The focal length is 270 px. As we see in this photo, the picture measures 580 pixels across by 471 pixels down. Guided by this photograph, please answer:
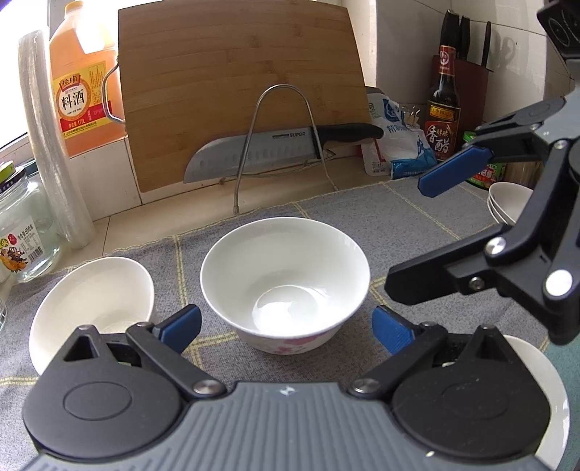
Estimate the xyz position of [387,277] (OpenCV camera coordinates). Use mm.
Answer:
(39, 13, 98)

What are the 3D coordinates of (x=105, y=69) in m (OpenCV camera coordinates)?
(-0.242, -0.233, 0.242)

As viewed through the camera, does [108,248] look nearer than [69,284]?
No

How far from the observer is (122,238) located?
0.986ft

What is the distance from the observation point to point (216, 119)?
29.0 cm

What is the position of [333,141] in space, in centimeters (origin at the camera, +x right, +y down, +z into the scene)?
(6.5, -14.3, 35.3)

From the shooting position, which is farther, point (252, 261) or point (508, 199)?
point (508, 199)

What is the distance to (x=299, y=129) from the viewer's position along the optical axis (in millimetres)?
327

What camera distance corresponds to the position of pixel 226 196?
0.369 metres

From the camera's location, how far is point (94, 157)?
294 mm

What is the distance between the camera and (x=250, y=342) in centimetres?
15.7

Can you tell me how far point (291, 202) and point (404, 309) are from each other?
198 mm

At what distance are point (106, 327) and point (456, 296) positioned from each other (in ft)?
1.013

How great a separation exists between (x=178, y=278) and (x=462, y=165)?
25.2 centimetres

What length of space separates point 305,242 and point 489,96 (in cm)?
57.2

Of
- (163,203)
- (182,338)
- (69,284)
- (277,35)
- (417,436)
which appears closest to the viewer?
(417,436)

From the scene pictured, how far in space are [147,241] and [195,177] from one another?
0.096 m

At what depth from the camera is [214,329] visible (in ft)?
0.648

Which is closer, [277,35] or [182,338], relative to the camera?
[182,338]

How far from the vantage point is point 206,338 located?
19.0cm

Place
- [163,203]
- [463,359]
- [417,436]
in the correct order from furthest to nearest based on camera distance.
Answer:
[163,203]
[463,359]
[417,436]

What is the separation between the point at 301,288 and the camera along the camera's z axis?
0.721 feet

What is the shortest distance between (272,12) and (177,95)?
184mm
